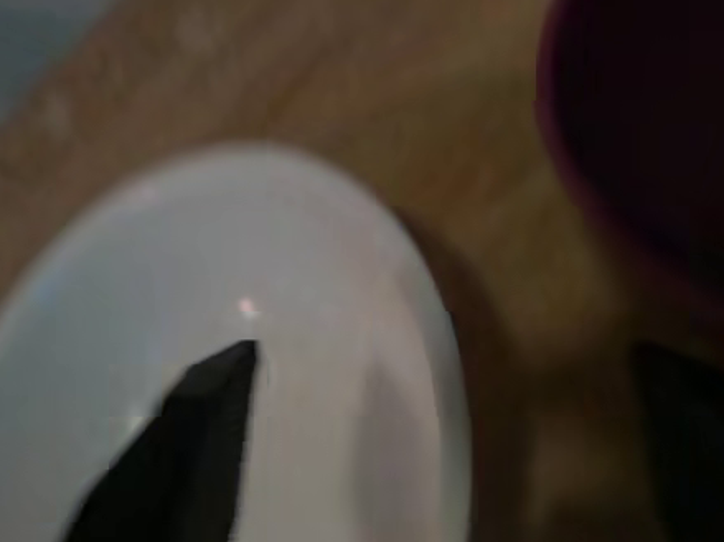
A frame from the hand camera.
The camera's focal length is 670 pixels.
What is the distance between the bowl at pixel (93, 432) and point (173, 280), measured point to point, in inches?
Roughly 1.9in.
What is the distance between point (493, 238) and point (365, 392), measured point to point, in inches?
Roughly 2.0in.
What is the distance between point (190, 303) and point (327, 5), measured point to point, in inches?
Roughly 5.5in.
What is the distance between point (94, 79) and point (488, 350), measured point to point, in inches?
Roughly 11.0in.
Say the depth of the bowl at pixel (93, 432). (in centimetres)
Somewhere near 18.7cm.
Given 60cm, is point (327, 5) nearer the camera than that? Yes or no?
yes
